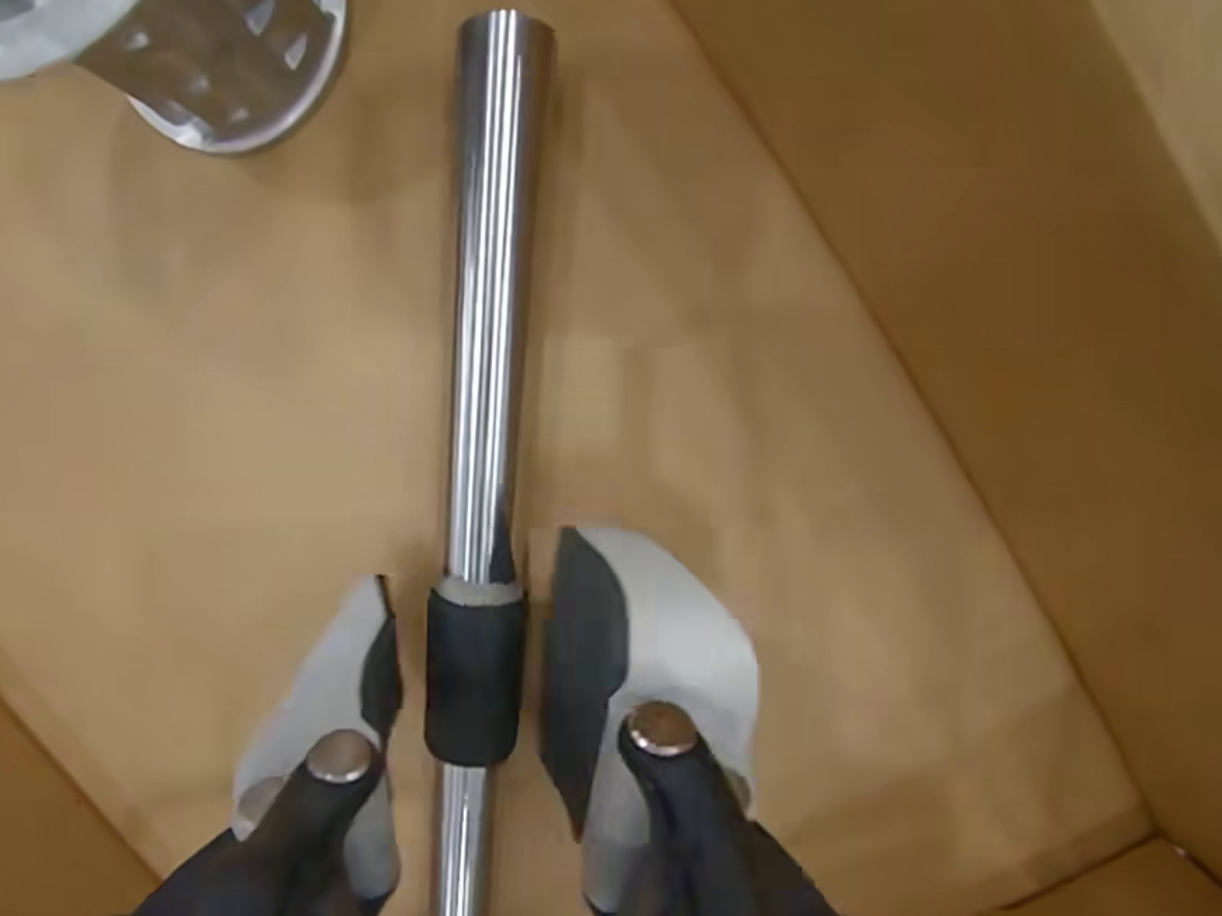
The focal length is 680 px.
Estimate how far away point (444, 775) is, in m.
0.132
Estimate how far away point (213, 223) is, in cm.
13.2
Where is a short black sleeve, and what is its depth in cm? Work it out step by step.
Position in the image: (471, 671)
Edge pixels: (426, 669), (521, 676)
Apparent size = √((521 - 426)² + (676 - 669)²) = 95 px
True size ≈ 1.8 cm
Distance = focal length × true size / apparent size = 680 × 1.8 / 95 = 12.9 cm
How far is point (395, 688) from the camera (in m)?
0.111
